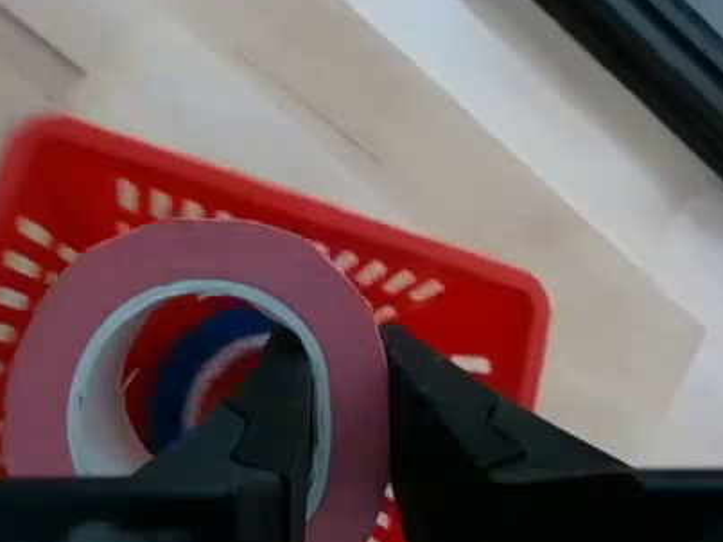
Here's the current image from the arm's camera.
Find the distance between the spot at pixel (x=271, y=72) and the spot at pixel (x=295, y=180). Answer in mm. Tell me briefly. The distance is about 35 mm.
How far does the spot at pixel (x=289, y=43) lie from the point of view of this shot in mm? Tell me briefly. I'd estimate 180 mm.
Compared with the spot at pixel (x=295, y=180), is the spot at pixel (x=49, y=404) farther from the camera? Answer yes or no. No.
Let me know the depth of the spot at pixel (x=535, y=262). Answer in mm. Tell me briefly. Roughly 199 mm from the viewpoint.
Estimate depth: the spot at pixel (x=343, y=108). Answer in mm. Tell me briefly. I'd estimate 184 mm.
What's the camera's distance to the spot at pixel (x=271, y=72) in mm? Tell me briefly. About 177 mm from the camera.
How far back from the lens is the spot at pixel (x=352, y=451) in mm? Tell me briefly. It's 91 mm away.
